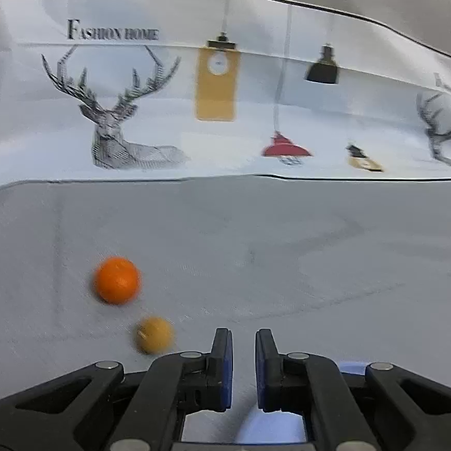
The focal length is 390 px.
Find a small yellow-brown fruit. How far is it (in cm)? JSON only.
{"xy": [153, 335], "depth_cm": 26.7}
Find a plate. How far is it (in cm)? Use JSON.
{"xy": [272, 426], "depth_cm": 23.6}
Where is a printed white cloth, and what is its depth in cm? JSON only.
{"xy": [257, 106], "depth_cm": 56.3}
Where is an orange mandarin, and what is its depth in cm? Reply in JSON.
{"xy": [117, 279], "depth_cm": 29.0}
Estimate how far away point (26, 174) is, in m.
0.396
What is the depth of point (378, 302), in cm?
36.9
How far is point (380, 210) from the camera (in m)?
0.500
